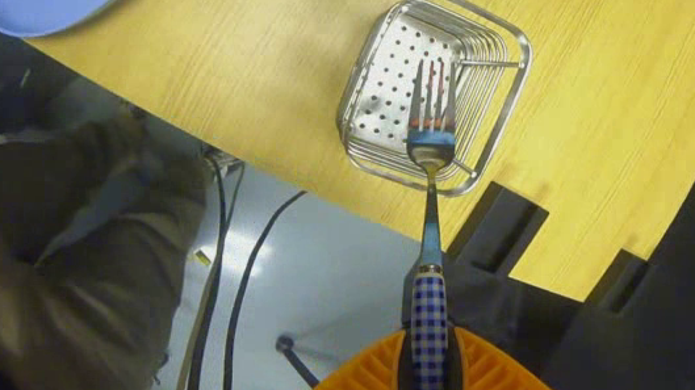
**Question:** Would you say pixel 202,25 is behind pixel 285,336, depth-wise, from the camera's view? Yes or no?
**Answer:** no

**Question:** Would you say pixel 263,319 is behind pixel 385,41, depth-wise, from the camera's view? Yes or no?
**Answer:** yes

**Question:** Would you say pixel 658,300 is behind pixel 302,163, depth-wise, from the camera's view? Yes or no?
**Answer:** yes

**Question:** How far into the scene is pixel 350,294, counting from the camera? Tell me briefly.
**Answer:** Estimated at 117.5 centimetres.

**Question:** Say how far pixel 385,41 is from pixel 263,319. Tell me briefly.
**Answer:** The distance is about 108.6 centimetres.

